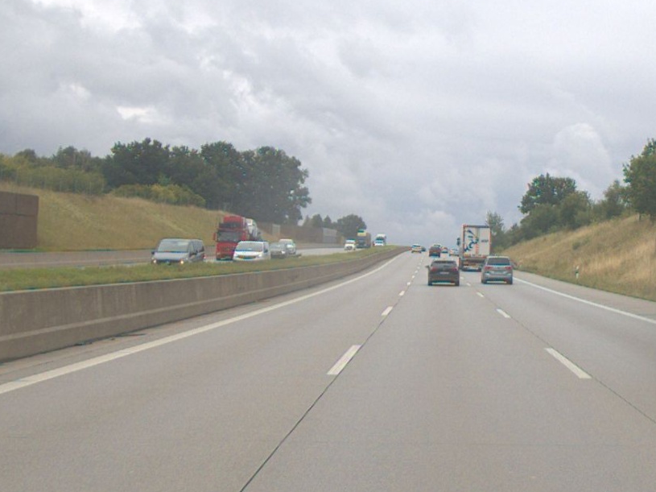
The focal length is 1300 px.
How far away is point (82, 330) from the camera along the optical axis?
78.4 ft

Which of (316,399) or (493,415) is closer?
(493,415)

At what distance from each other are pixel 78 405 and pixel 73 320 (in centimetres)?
994

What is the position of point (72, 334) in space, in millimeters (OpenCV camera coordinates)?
(-4418, 1476, 23265)

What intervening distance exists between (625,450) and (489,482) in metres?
1.95

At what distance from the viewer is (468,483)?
910 cm

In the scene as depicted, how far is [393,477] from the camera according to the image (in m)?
9.33

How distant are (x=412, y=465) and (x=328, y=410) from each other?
3.74m

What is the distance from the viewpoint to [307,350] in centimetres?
2225

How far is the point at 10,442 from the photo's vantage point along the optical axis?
11.1m

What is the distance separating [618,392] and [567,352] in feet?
22.3

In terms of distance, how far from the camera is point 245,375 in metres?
17.5

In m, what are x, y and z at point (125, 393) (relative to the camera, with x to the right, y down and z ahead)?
(-2.28, 1.60, 15.12)

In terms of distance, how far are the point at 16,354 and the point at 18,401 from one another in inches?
239

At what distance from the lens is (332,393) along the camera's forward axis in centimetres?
1513

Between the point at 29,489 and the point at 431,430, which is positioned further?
the point at 431,430

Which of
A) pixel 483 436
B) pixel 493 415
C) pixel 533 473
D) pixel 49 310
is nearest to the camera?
pixel 533 473

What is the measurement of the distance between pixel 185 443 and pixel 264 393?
13.7 feet

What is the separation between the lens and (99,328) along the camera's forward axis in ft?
81.8

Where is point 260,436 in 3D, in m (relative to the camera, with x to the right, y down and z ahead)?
(-0.58, 1.58, 11.41)

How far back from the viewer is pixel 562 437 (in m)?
11.4

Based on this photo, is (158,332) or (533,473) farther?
(158,332)

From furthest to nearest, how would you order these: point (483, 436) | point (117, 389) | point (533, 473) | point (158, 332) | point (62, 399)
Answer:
point (158, 332) → point (117, 389) → point (62, 399) → point (483, 436) → point (533, 473)
